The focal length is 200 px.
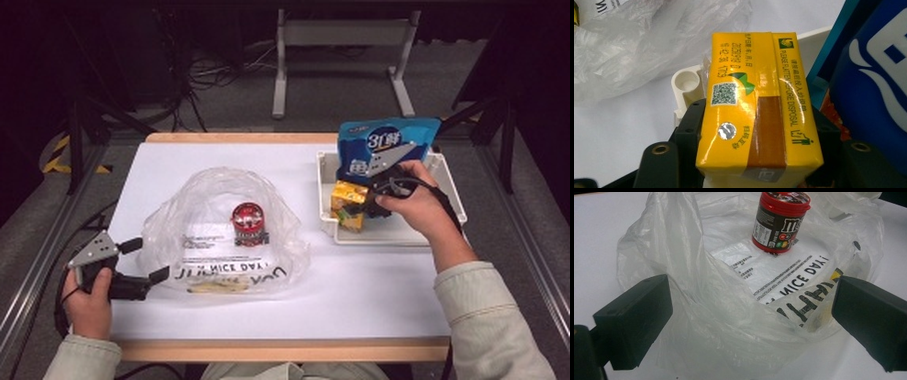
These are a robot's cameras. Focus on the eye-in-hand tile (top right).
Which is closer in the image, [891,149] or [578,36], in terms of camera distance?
[891,149]

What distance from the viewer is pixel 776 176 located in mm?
70

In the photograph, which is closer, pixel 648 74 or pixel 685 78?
pixel 685 78

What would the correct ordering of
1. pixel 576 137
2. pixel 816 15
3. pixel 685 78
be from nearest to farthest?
pixel 685 78
pixel 576 137
pixel 816 15

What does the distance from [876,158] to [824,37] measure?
0.414 feet

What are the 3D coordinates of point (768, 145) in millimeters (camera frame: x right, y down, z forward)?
(9, 17, 65)

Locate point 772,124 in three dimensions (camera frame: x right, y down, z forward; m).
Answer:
(0.011, 0.010, 0.069)

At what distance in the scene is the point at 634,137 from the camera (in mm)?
194

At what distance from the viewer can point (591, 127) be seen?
196 millimetres

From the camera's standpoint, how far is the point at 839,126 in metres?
0.096

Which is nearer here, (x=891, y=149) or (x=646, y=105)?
(x=891, y=149)

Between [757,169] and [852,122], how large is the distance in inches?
2.13

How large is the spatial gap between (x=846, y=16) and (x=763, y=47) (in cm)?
4.5

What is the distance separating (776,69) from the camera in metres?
0.079

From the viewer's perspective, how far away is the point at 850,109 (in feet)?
0.301

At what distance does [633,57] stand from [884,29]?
0.604ft

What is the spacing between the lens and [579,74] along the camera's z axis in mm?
144

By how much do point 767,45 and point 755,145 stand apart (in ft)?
0.138

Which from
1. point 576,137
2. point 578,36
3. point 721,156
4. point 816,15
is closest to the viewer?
point 721,156

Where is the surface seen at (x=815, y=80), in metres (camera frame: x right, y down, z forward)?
(0.050, -0.009, 0.136)

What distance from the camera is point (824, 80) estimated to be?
0.132m

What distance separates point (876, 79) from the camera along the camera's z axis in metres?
0.080

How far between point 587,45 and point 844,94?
189 millimetres
